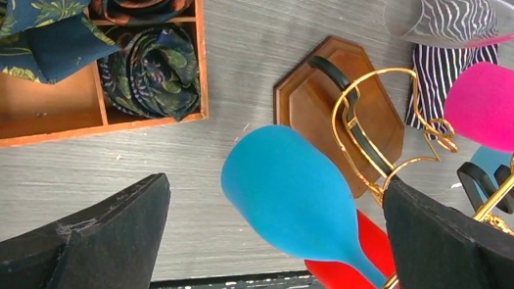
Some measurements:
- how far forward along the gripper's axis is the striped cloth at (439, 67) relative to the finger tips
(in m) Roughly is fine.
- Estimated 0.32 m.
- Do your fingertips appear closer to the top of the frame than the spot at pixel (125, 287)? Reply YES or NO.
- YES.
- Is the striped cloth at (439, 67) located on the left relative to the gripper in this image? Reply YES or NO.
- NO
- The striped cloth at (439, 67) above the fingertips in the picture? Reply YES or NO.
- YES.
